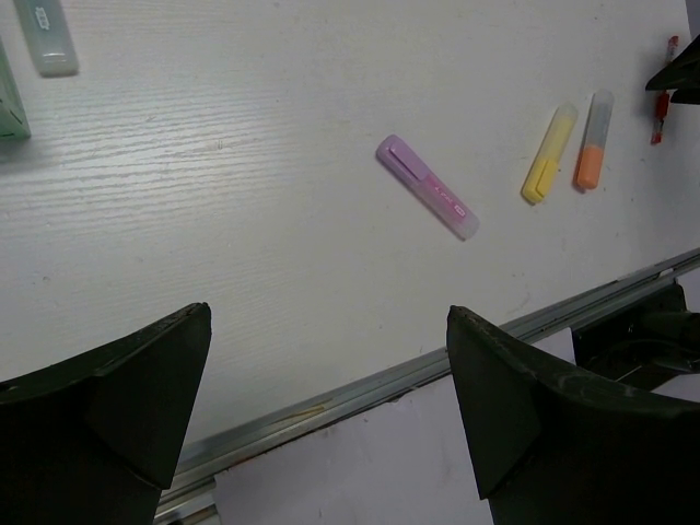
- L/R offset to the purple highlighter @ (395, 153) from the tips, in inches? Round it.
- Should be 2 in right.
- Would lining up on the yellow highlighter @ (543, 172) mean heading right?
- yes
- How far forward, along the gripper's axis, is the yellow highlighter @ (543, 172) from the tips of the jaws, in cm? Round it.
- About 26 cm, forward only.
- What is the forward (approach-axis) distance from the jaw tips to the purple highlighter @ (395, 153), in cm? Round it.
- About 21 cm, forward only.
